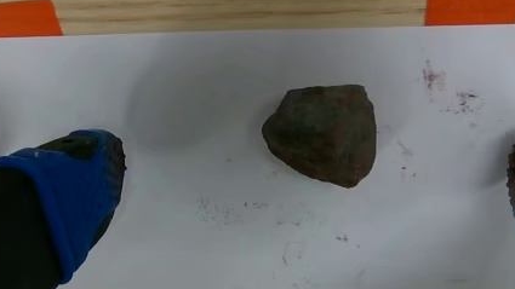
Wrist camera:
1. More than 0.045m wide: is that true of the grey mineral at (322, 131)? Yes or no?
No
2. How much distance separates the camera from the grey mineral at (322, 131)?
Depth: 0.095m.
